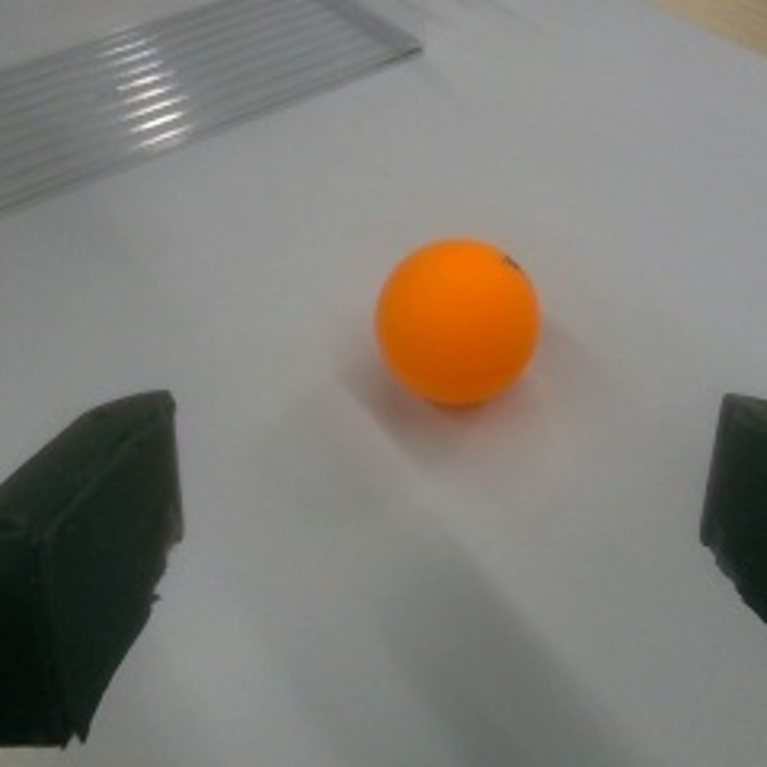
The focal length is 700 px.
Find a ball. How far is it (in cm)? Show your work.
Pixel: (458, 321)
Opposite edges: (398, 382), (516, 265)
Span in pixels = √((516 − 398)² + (382 − 265)²) = 166 px
Physical span ≈ 4.0 cm
Depth = focal length × physical span ÷ span in pixels = 700 × 4.0 ÷ 166 = 16.9 cm
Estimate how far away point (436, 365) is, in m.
0.164
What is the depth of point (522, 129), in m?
0.263
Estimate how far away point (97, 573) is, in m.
0.071
